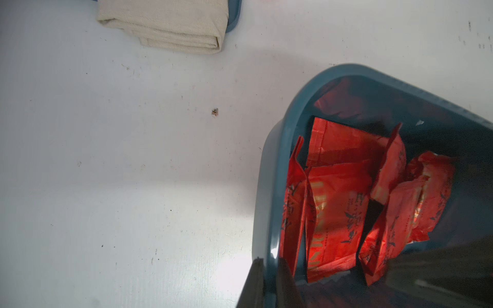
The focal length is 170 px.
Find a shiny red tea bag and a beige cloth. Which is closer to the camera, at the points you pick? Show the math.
Shiny red tea bag: pixel (339, 182), depth: about 15.6 cm
Beige cloth: pixel (178, 25), depth: about 21.4 cm
Compare the depths: 15.6 < 21.4
Answer: shiny red tea bag
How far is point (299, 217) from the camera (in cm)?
13.8
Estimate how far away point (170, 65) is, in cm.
24.2
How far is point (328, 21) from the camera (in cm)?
29.3
